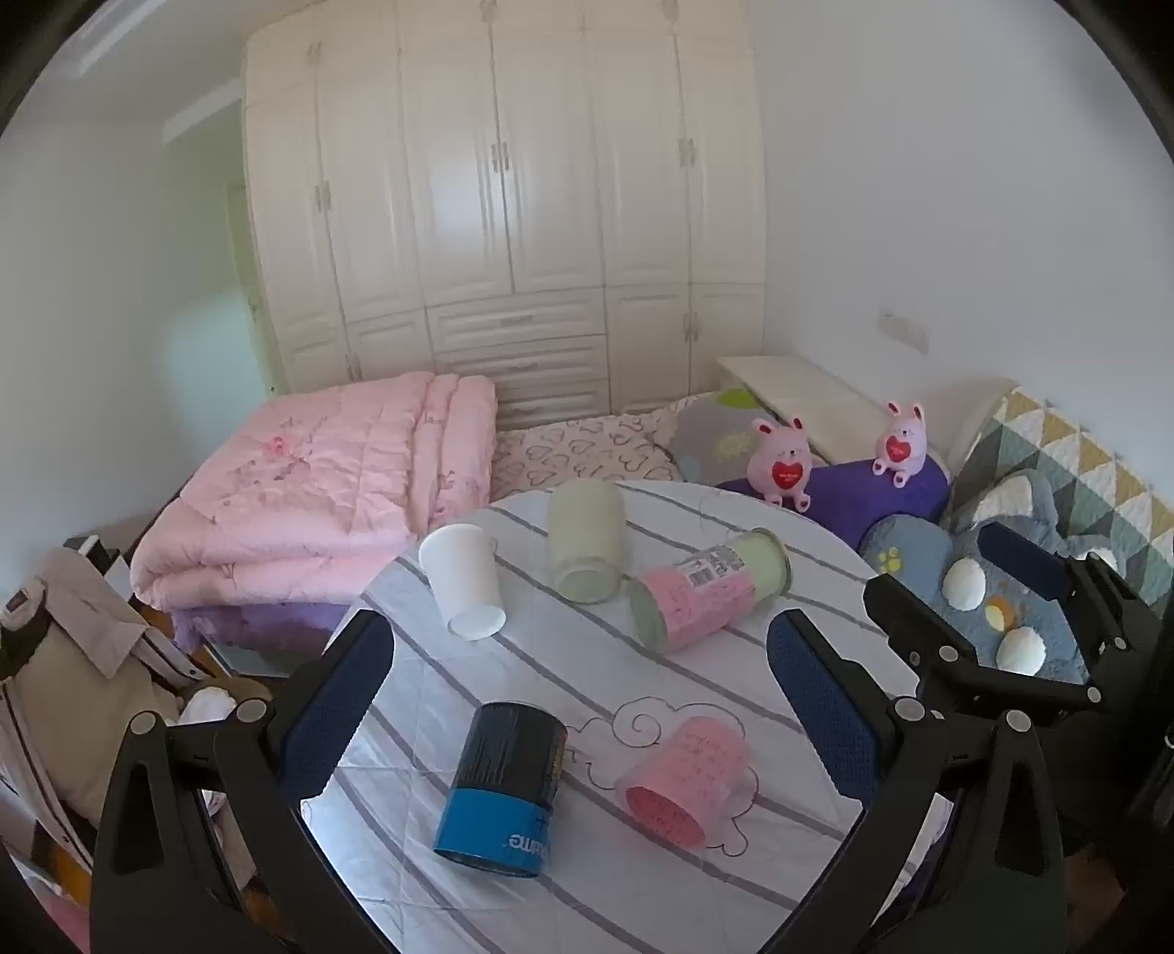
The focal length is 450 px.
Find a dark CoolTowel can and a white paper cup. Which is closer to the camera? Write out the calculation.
Dark CoolTowel can: at (495, 823), depth ≈ 18.9 cm
White paper cup: at (458, 564), depth ≈ 37.5 cm
Comparison: 18.9 < 37.5
Closer: dark CoolTowel can
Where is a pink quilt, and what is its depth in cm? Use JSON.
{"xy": [332, 481], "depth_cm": 95.0}
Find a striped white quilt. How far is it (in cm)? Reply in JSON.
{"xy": [585, 664], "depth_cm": 34.8}
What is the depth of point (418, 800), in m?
0.243
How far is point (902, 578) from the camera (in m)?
0.669
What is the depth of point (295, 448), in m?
1.108
